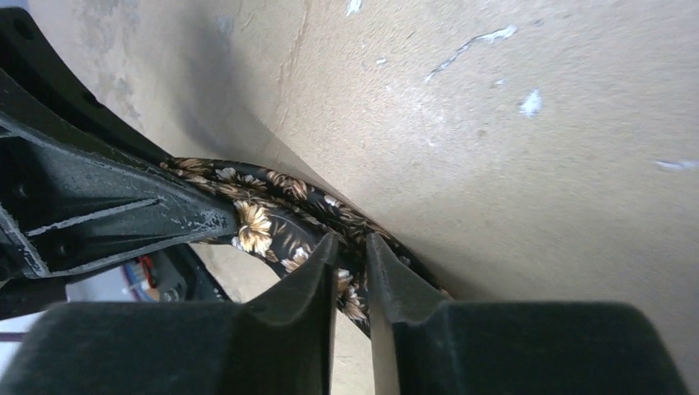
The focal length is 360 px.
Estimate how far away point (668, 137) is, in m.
0.084
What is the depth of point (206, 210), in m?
0.162
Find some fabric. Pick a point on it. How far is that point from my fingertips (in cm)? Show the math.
Where the fingertips would meet: at (352, 240), depth ≈ 15.0 cm
Fabric: at (289, 211), depth ≈ 16.0 cm
Forward = object depth - fingertip depth = 16.0 - 15.0 = 1.0 cm
Right of the fingertips ≈ -2.8 cm
Down from the fingertips ≈ -1.2 cm
Distance = √(forward² + right² + down²) = √(1.0² + (-2.8)² + (-1.2)²) = 3.2 cm
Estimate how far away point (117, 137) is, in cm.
15.5
